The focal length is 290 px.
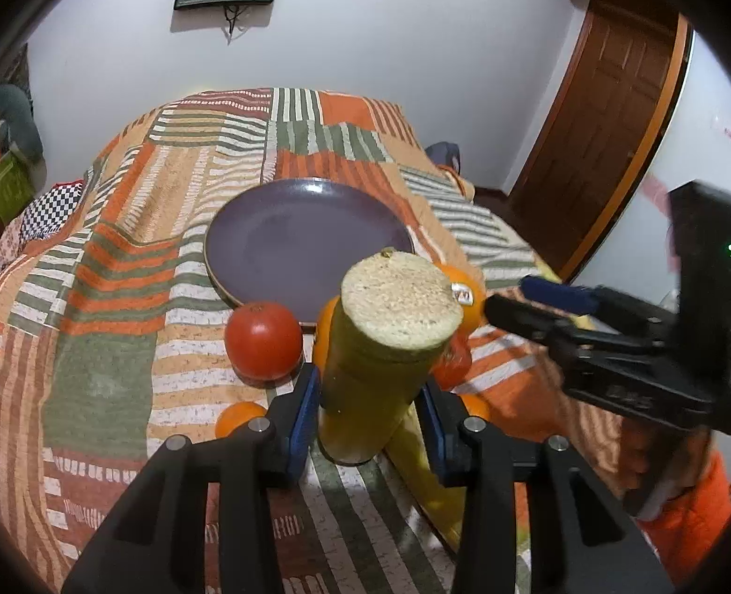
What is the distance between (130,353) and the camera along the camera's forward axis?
156 millimetres

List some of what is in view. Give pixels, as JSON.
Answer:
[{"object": "orange", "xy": [326, 339]}]

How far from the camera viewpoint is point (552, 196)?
5.392ft

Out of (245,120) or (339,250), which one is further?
(245,120)

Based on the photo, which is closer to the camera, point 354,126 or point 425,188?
point 425,188

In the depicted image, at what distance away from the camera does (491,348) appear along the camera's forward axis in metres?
0.224

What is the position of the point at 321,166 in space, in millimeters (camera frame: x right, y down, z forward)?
(-63, -184, 373)

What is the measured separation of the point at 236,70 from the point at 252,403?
1.293 meters

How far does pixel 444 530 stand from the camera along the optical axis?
107mm

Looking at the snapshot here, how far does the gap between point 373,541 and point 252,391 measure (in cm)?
11.5

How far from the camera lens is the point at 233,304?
207mm

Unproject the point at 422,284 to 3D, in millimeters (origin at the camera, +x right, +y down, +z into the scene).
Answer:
(16, -3, 81)

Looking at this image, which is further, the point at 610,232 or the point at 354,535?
the point at 610,232

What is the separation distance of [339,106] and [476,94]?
1332 mm

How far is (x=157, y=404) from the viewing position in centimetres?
14.0

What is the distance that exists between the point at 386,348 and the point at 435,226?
0.302 m

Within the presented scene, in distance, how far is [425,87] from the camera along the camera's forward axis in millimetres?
1202

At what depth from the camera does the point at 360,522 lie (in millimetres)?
118
